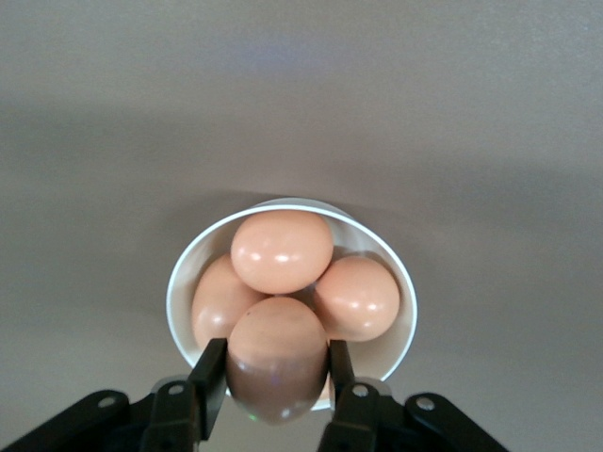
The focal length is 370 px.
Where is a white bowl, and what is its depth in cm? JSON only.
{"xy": [378, 357], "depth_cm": 18.7}
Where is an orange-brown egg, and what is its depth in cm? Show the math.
Pixel: (277, 344)
Endpoints: (277, 297), (277, 423)
Apparent span = 423 - 297 = 126 px
True span: about 5.0 cm
Distance = focal length * true span / apparent span = 370 * 5.0 / 126 = 14.7 cm
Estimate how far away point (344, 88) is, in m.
0.176
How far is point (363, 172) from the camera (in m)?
0.191
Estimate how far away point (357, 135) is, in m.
0.184
